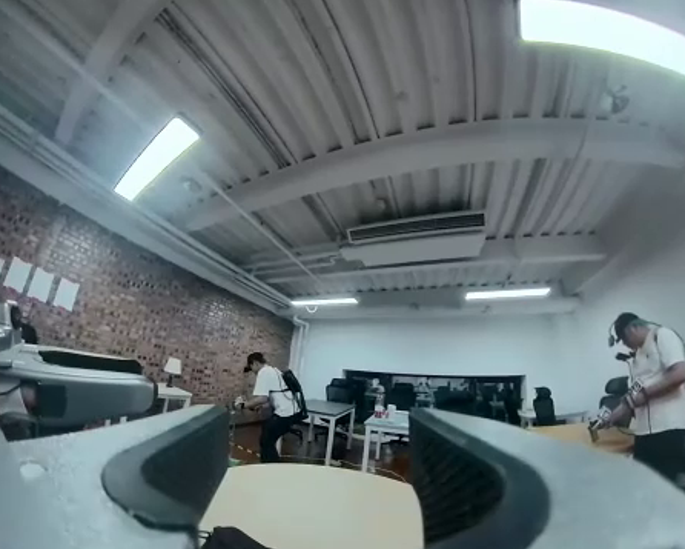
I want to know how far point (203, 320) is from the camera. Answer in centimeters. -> That's 315 centimeters.
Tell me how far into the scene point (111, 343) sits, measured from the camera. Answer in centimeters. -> Its depth is about 183 centimeters.
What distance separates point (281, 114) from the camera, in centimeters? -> Point (281, 114) sits about 162 centimeters away.
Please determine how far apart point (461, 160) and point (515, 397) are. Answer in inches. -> ~160 inches
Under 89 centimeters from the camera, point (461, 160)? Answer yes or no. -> No.
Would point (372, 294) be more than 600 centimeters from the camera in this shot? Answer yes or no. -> No.
